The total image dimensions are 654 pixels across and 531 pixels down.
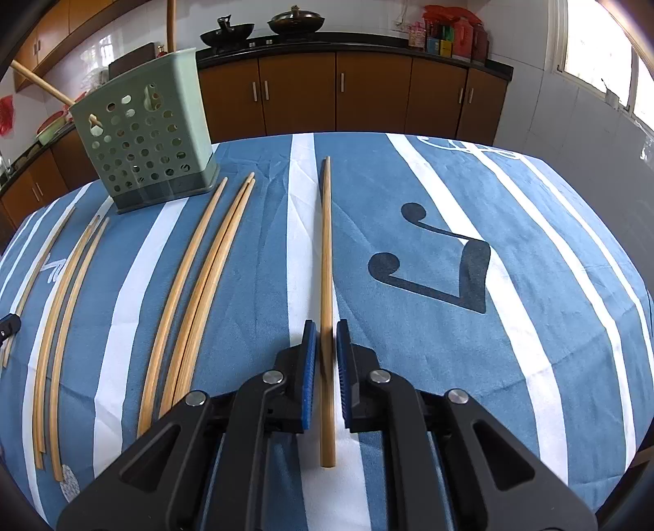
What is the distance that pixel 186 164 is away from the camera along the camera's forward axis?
0.201 metres

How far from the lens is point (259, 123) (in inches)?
45.83

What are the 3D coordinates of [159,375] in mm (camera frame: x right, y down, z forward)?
(-96, 63, 112)

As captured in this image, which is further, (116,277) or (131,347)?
(116,277)

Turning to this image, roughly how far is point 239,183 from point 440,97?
58.99 inches

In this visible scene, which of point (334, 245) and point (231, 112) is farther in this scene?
point (231, 112)

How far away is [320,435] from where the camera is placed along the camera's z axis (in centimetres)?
9.8

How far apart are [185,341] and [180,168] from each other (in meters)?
0.170

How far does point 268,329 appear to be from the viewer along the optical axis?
0.135 m

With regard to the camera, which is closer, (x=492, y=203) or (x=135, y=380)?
(x=135, y=380)

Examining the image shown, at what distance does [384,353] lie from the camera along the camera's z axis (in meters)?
0.126

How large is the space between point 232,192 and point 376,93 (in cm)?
129.6

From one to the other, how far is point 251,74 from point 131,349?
1.319 metres

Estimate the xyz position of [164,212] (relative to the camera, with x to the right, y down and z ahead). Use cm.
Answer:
(-16.1, -5.3, 21.0)

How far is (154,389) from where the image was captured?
10.4cm

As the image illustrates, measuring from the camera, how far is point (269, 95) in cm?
105.4

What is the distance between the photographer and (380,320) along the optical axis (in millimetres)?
139
